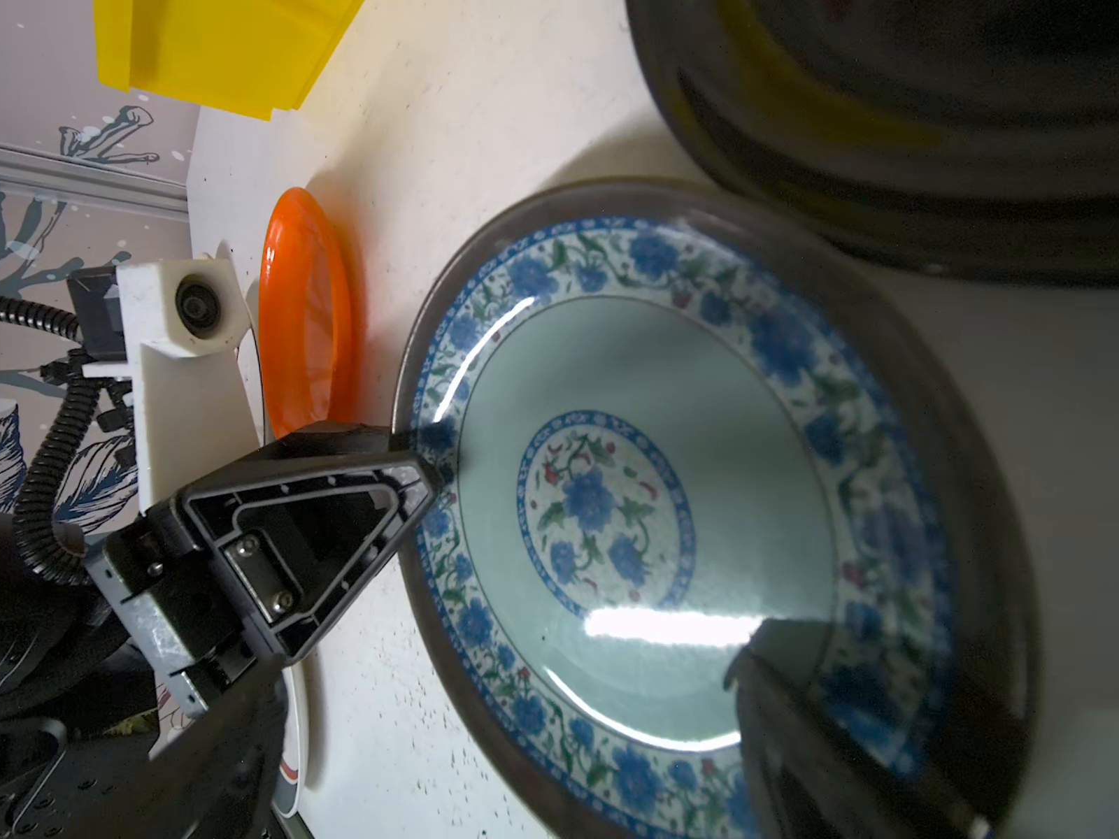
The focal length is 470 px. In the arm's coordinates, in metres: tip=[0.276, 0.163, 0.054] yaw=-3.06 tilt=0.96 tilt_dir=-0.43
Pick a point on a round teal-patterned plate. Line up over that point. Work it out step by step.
Round teal-patterned plate: at (662, 435)
Spot straight below the gripper: (631, 626)
Gap right in the image ≈ 0.010 m
Gap up in the image ≈ 0.045 m
Image right, in the arm's axes = (cos(yaw), sin(yaw)) = (cos(-3.06), sin(-3.06)) = (-0.997, -0.082)
Image up, in the arm's axes = (-sin(yaw), cos(yaw)) = (0.082, -0.997)
Move = gap right × image right + gap up × image up = 0.010 × (-0.997, -0.082) + 0.045 × (0.082, -0.997) = (-0.006, -0.046) m
Goal = tip + move = (0.276, 0.163) + (-0.006, -0.046) = (0.270, 0.117) m
Length of the move = √((-0.006)² + (-0.046)²) = 0.046 m
Already lined up (within 0.02 m)? 0.046 ≥ 0.02, so no
